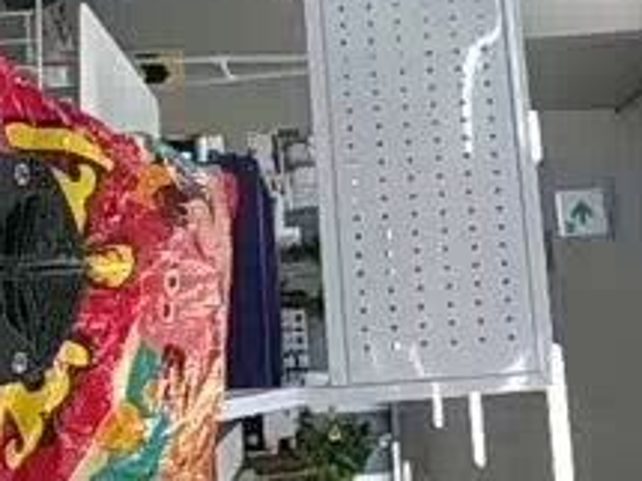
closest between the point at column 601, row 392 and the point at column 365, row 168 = the point at column 365, row 168
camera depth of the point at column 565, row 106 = 9.9ft
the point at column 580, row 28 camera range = 7.6ft
